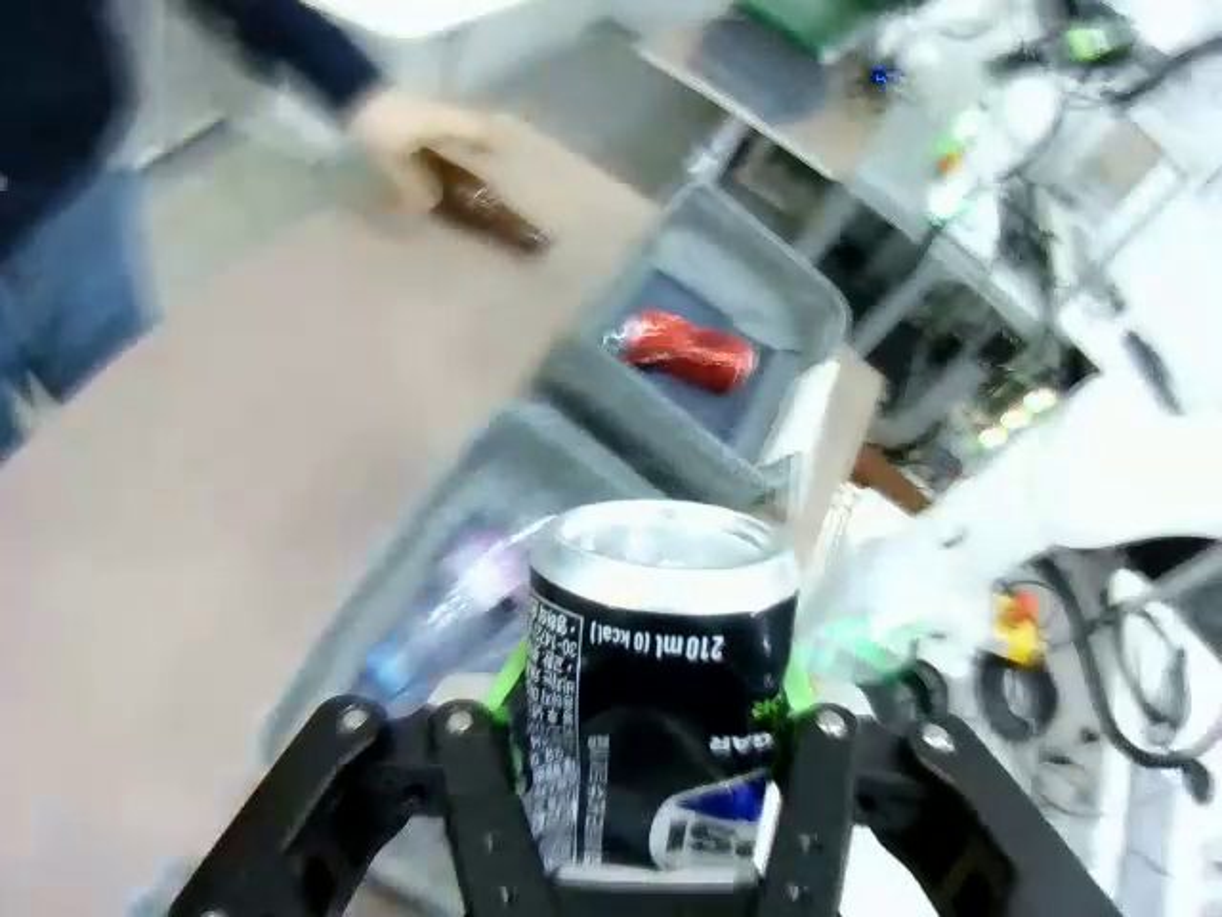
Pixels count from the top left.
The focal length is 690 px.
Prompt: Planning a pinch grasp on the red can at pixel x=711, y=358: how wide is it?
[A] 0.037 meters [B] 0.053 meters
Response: B

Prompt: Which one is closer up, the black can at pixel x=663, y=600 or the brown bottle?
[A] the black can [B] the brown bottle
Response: A

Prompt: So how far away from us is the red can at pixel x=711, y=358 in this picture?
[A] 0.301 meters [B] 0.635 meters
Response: B

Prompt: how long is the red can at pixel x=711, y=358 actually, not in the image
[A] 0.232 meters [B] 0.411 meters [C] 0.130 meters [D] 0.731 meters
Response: C

